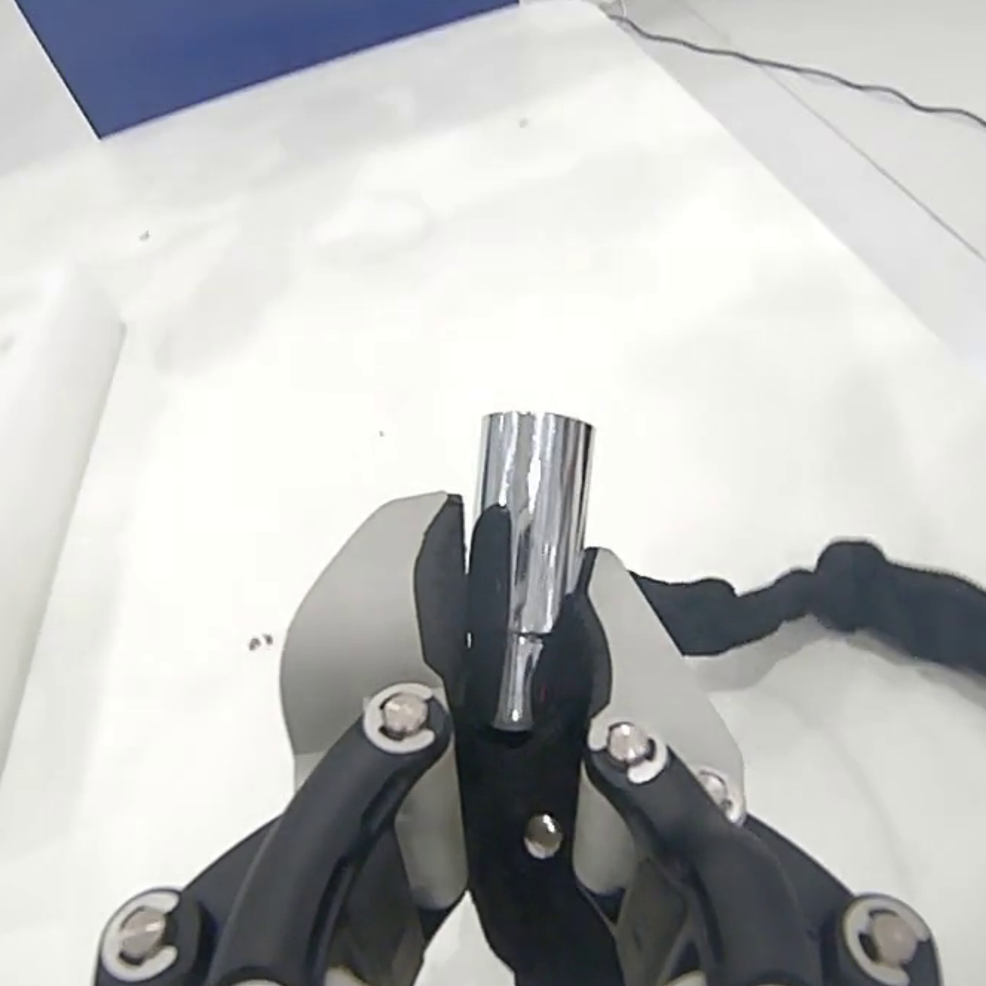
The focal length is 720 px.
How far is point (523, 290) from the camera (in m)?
0.352
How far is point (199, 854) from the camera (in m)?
0.216
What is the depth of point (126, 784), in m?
0.234
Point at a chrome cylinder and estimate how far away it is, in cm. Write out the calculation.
Pixel: (535, 459)
Opposite edges: (511, 729), (538, 415)
Apparent size = √((538 - 511)² + (729 - 415)²) = 315 px
Real size ≈ 4.9 cm
Depth = focal length · real size / apparent size = 720 · 4.9 / 315 = 11.2 cm
